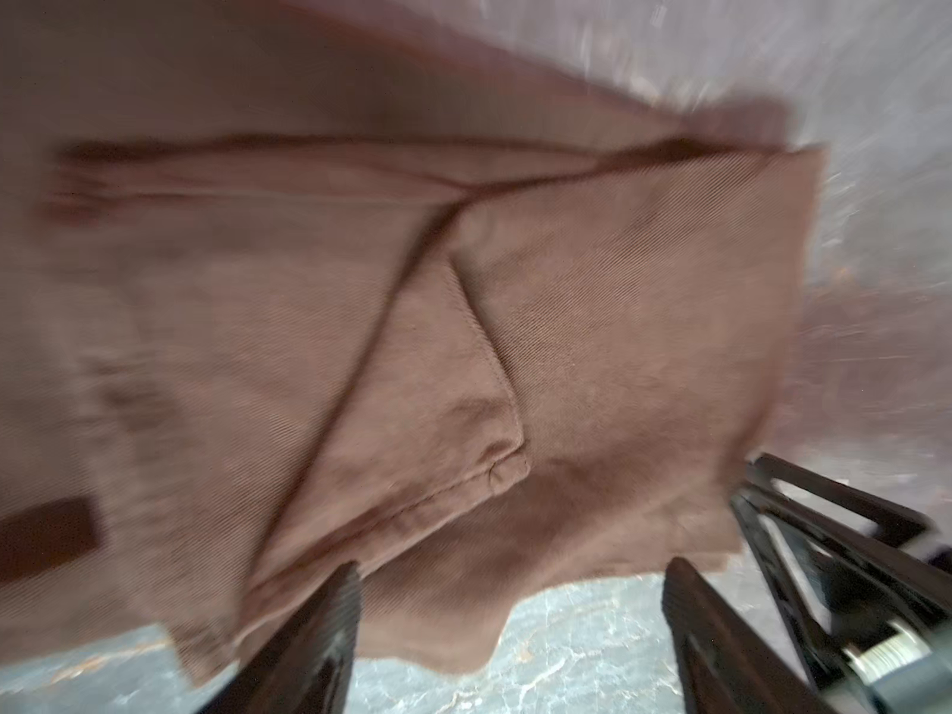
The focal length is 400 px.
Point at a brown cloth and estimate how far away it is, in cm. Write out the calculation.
Location: (428, 358)
Endpoints: (374, 655), (391, 55)
Apparent size = √((391 − 374)² + (655 − 55)²) = 600 px
Physical size ≈ 24.5 cm
Distance from the camera = focal length × physical size / apparent size = 400 × 24.5 / 600 = 16.3 cm
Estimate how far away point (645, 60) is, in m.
0.183
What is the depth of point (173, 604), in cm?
16.1
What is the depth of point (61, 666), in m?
0.180
